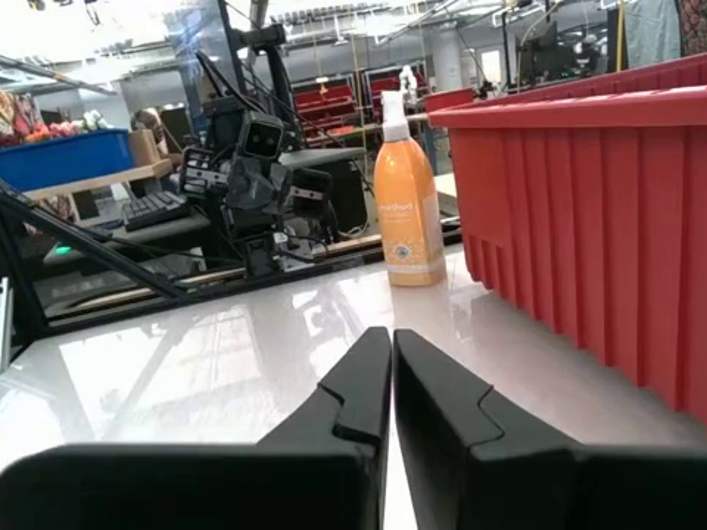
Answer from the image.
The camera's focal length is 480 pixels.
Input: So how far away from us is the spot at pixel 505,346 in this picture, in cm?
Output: Approx. 45 centimeters.
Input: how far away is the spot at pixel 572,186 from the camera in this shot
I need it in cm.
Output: Approx. 37 centimeters.
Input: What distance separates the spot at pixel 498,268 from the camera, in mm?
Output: Approx. 528 millimeters.
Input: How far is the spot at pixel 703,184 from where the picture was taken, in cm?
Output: Approx. 26 centimeters.
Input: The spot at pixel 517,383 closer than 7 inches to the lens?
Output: No.
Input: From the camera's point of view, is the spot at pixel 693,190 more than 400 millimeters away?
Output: No.
